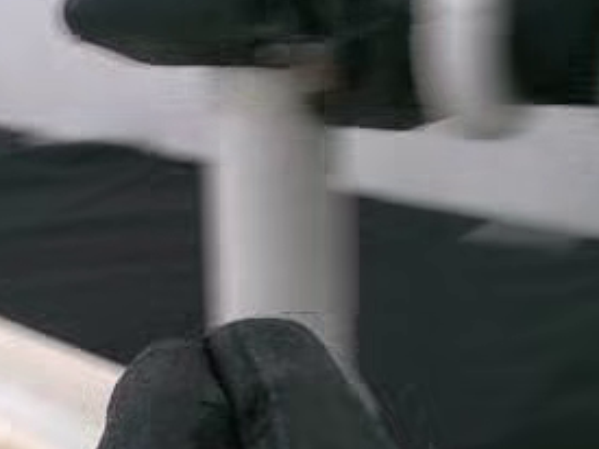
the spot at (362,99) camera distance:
212 mm
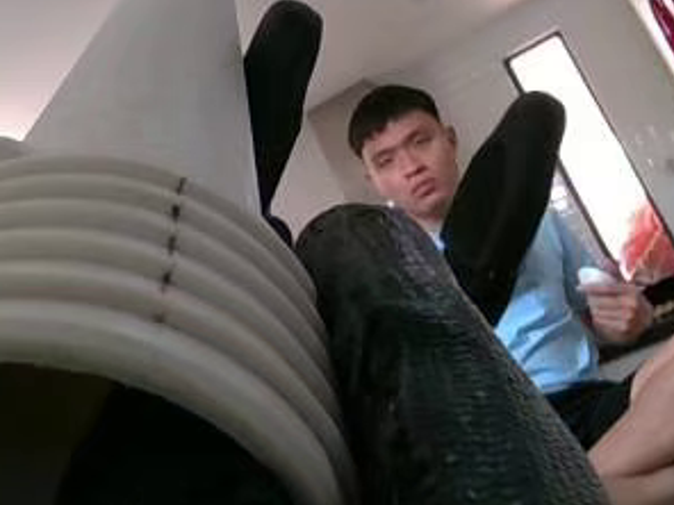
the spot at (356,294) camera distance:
73 mm
